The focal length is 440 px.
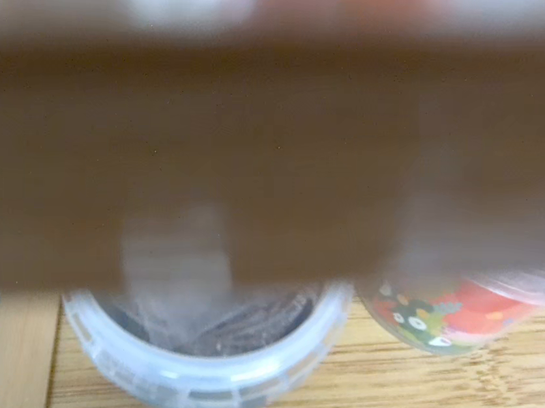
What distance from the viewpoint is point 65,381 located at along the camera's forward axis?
0.13m

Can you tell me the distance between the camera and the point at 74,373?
0.13m

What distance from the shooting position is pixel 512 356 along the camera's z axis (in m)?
0.16

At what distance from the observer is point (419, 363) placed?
0.15 metres

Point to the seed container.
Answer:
[199, 369]

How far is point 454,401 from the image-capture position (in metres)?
0.15

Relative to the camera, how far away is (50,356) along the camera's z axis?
13.1 cm
